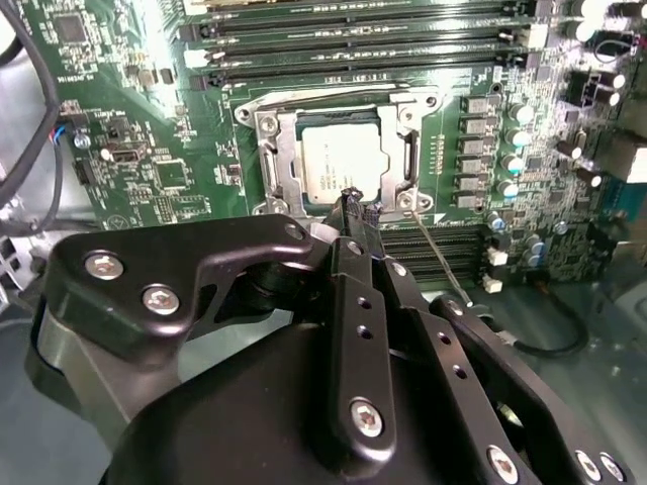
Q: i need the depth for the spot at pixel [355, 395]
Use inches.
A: Its depth is about 2.6 inches.
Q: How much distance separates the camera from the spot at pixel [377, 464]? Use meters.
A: Maybe 0.060 meters.
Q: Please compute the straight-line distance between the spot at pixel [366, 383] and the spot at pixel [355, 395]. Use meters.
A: ~0.004 meters
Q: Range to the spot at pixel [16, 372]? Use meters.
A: About 0.225 meters from the camera.
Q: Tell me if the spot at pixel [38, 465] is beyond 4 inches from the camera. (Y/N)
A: Y.
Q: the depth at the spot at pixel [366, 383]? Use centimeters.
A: Depth: 7.1 centimeters.
